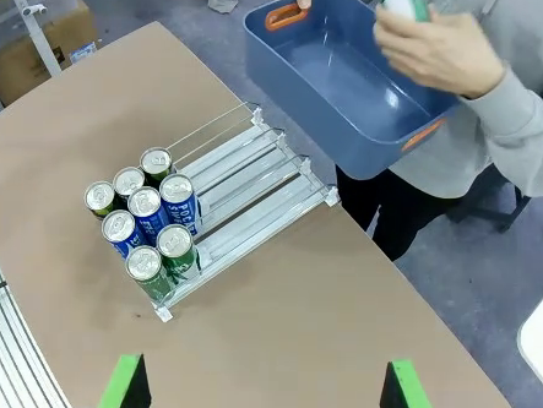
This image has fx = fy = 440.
Q: Which is closer to the camera if you compare the spot at pixel column 159, row 237 and the spot at pixel column 483, row 299?
A: The spot at pixel column 159, row 237.
Q: What distance separates the spot at pixel column 207, row 79 from the camera? [centimetres]
A: 95 centimetres.
Q: Depth to the spot at pixel column 255, row 344, please. [centimetres]
A: 69 centimetres.
Q: Need depth of the spot at pixel column 79, row 230 from the camera. [centimetres]
A: 77 centimetres.
Q: What's the z-distance of the spot at pixel column 253, row 314 from the camera? [centimetres]
A: 71 centimetres.
Q: Straight-line distance, the spot at pixel column 207, row 79 to the spot at pixel column 253, row 314? [centimetres]
A: 53 centimetres.
Q: i need the depth for the spot at pixel column 168, row 293
[centimetres]
A: 68 centimetres.
